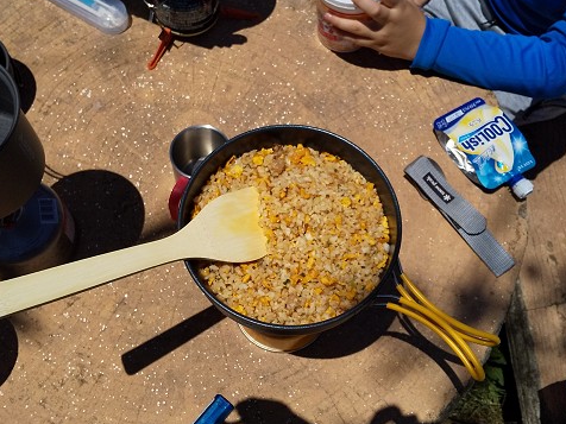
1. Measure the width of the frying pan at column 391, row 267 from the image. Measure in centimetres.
18.5
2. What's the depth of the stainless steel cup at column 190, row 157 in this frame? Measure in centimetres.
82.3
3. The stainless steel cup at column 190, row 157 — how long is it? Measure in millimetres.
96
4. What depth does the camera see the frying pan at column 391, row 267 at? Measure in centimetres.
66.4
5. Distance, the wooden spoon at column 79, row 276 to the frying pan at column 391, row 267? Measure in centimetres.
25.3
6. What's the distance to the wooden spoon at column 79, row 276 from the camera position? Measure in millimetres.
642
